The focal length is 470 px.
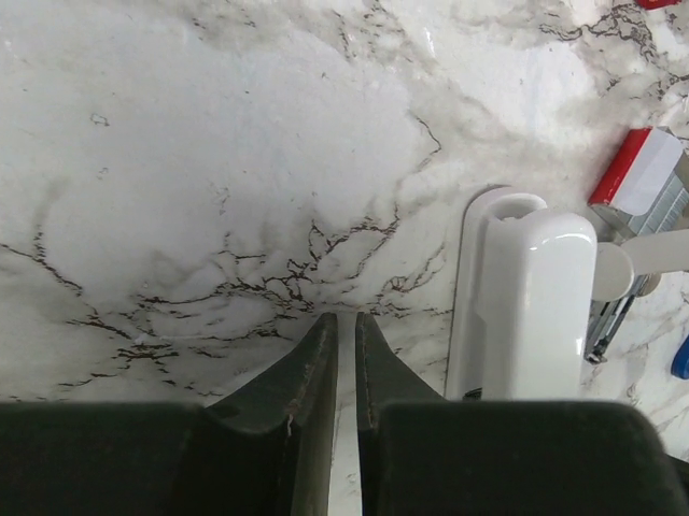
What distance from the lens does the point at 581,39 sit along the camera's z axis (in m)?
0.156

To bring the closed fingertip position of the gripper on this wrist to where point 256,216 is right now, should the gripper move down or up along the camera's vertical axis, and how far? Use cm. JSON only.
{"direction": "up", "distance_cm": 3.2}

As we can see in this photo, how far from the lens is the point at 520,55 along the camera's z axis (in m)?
0.147

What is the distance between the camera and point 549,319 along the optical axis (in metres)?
0.141

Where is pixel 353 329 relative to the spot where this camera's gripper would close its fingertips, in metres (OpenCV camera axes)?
(0.002, 0.004, 0.009)

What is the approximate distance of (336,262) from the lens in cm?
14.4

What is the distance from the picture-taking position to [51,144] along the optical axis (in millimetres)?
99

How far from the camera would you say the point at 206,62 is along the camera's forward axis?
0.106m

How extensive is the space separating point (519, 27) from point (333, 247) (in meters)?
0.090

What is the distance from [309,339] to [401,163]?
0.198 ft

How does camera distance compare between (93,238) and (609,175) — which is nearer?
(93,238)

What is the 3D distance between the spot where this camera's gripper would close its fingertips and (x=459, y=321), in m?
0.051

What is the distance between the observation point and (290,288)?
14.0 cm

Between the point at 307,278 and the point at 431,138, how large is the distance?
2.26 inches

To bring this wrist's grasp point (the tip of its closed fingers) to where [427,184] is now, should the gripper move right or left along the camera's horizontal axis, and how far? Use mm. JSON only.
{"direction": "right", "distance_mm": 26}

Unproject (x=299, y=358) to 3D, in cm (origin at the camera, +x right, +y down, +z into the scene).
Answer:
(-1.0, 2.2, 10.3)

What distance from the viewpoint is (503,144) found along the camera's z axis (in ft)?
0.517

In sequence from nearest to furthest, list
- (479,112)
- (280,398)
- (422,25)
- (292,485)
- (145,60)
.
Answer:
(292,485), (280,398), (145,60), (422,25), (479,112)

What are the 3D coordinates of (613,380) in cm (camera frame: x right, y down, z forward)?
(16.6, 7.5, 27.6)

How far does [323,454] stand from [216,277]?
55 millimetres

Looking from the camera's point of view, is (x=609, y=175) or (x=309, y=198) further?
(x=609, y=175)

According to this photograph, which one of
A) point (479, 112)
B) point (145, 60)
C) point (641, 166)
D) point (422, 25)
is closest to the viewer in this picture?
point (145, 60)

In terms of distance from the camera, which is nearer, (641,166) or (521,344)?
(521,344)

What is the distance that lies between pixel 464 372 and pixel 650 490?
0.153 metres

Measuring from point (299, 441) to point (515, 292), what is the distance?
3.63 inches

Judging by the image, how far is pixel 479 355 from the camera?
170mm

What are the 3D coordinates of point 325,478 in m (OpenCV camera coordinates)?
(-0.004, 0.050, 0.104)
